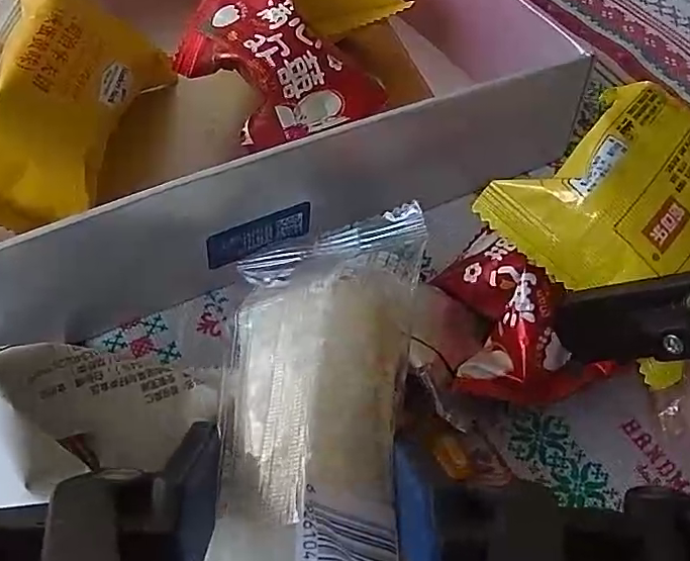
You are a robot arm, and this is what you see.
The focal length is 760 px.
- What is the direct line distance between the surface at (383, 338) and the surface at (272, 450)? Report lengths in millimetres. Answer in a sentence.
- The surface at (272, 450) lies at a distance from the surface at (383, 338) of about 35 mm.
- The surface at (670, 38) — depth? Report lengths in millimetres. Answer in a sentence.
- The distance between the lens and the surface at (670, 38) is 336 mm.
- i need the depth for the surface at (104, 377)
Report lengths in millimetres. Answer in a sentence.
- From the lens, the surface at (104, 377) is about 162 mm away.
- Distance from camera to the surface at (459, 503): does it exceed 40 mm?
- yes
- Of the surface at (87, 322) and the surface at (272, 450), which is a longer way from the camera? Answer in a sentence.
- Between the surface at (87, 322) and the surface at (272, 450), the object deeper in the scene is the surface at (87, 322).
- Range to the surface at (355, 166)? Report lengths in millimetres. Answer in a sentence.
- Along the camera's viewing axis, the surface at (355, 166) is 211 mm out.
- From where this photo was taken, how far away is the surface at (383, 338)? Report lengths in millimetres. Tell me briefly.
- The depth of the surface at (383, 338) is 163 mm.
